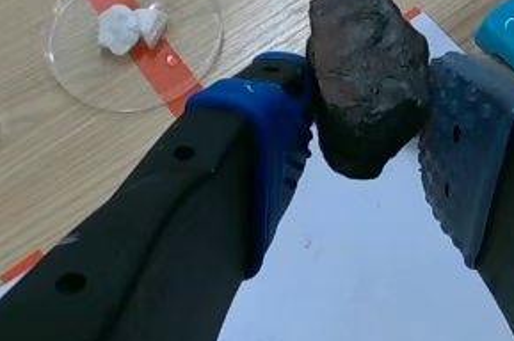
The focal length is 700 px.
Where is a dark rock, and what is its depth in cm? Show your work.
Pixel: (367, 75)
Edge pixels: (314, 87), (429, 70)
Size in the image = sqrt((429 - 314)^2 + (87 - 70)^2) = 116 px
Actual size ≈ 2.4 cm
Depth = focal length * actual size / size in the image = 700 * 2.4 / 116 = 14.5 cm
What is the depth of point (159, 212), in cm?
9.0
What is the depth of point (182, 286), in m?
0.09
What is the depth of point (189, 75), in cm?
34.7
